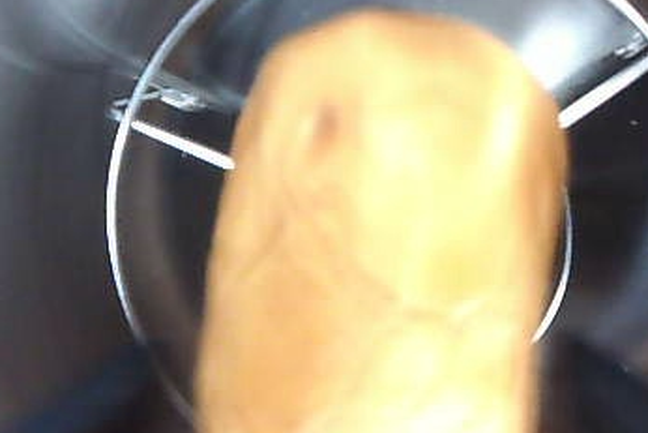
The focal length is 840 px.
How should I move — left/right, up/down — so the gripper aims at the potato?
It needs 0.0 in to the right and 0.7 in up.

